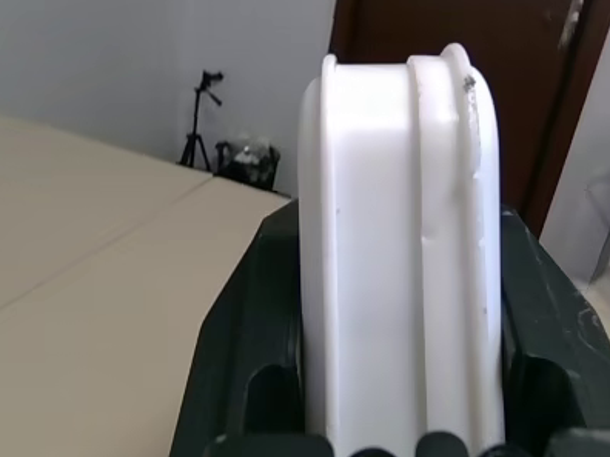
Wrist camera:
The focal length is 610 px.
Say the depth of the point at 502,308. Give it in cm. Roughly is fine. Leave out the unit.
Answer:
9
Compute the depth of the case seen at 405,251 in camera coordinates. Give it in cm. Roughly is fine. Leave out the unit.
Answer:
8
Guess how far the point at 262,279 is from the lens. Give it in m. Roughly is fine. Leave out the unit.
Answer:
0.09
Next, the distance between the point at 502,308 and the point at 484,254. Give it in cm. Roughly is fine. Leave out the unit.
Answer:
1
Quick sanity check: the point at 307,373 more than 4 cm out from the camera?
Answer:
Yes.
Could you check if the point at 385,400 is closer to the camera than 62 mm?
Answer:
No.
